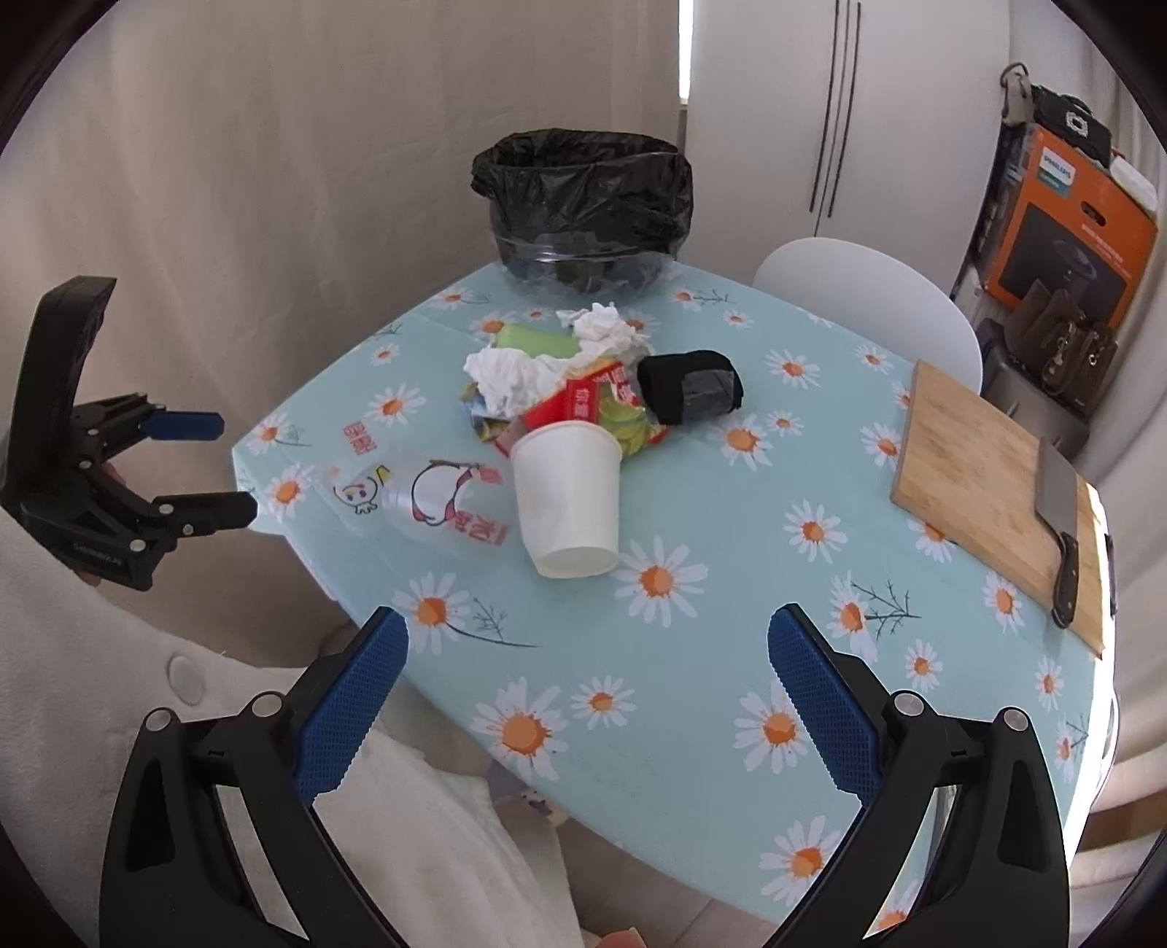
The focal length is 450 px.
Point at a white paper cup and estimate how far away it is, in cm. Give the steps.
Location: (565, 465)
Opposite edges: (561, 421), (582, 577)
Apparent span = √((582 - 561)² + (577 - 421)²) = 157 px
Physical span ≈ 10.5 cm
Distance from the camera = focal length × physical span / apparent span = 450 × 10.5 / 157 = 30.1 cm
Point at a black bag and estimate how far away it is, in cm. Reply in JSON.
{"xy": [589, 212], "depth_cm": 38.1}
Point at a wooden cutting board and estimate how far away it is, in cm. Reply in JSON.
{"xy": [966, 475], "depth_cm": 32.2}
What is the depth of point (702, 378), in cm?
35.3
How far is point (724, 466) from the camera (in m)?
0.36
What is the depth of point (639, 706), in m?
0.25
